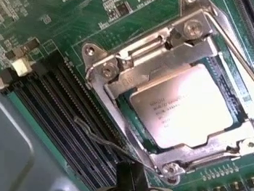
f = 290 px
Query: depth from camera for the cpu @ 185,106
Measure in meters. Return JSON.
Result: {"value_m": 0.146}
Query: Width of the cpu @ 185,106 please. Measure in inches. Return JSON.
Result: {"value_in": 1.7}
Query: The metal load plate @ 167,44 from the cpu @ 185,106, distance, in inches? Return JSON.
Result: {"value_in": 1.3}
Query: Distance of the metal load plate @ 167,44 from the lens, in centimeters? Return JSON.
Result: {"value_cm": 13.8}
